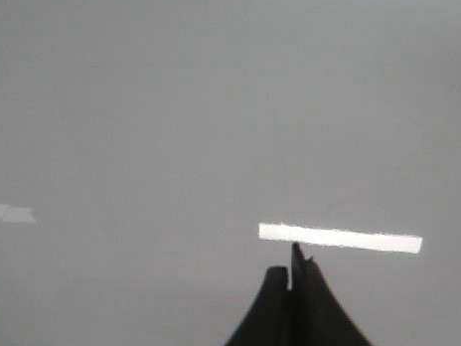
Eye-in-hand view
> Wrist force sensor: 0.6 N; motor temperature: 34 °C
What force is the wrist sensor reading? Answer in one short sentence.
The wrist force sensor reads 0.6 N.
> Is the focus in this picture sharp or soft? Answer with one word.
Soft
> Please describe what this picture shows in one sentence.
A mostly plain grey surface has a bright white strip across part of it and a fainter pale patch at the left, with a dark pointed silhouette rising from the bottom edge.
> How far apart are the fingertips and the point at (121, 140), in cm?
27.5 cm
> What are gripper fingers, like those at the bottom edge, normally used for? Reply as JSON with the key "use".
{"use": "grasping and holding objects"}
